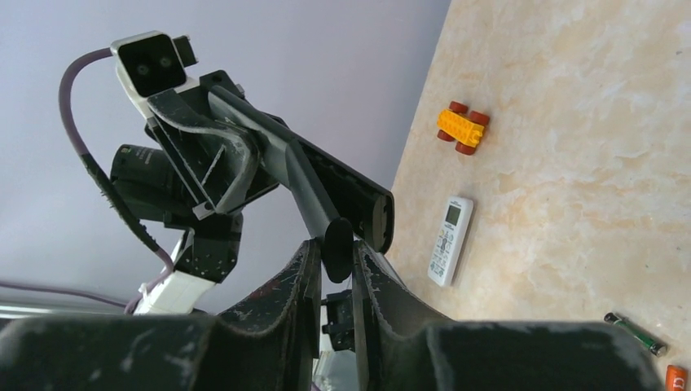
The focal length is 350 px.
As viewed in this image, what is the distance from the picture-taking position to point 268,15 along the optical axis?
663 millimetres

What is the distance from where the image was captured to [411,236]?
655 mm

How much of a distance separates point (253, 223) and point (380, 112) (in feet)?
1.24

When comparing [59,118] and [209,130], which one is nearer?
[209,130]

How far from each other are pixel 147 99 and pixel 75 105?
1.641ft

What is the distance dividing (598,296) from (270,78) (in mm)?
632

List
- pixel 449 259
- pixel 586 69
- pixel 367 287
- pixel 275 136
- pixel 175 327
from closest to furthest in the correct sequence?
1. pixel 175 327
2. pixel 367 287
3. pixel 275 136
4. pixel 586 69
5. pixel 449 259

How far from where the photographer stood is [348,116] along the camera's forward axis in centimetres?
76.3

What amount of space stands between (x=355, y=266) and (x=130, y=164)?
11.50 inches

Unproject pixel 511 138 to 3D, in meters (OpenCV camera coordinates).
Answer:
(0.214, -0.076, 0.454)

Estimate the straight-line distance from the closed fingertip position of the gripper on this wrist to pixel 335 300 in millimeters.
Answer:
421

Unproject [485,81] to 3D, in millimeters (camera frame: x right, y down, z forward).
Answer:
(210, -175, 527)

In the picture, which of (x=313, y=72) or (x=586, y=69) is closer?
(x=586, y=69)

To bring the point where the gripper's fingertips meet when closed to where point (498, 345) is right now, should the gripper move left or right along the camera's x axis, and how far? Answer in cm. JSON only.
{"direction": "right", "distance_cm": 1.8}

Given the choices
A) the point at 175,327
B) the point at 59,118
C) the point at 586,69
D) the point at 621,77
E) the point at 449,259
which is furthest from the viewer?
the point at 59,118

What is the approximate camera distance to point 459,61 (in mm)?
606

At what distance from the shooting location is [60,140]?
25.49 inches

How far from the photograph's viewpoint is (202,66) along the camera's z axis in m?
0.66

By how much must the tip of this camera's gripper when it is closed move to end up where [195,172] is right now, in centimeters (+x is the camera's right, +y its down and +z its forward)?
(-10.2, -3.9, 9.9)

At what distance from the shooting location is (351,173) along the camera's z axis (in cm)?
15.9

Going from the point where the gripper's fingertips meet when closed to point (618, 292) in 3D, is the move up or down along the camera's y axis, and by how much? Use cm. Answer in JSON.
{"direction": "down", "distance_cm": 6.1}

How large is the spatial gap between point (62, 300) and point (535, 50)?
38.86 inches

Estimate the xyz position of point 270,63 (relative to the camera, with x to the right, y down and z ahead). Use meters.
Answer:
(-0.149, -0.265, 0.691)

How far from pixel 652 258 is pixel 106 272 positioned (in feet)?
2.96

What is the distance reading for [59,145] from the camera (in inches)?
25.58

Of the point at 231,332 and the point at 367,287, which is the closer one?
the point at 231,332

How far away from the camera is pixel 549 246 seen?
1.219 feet
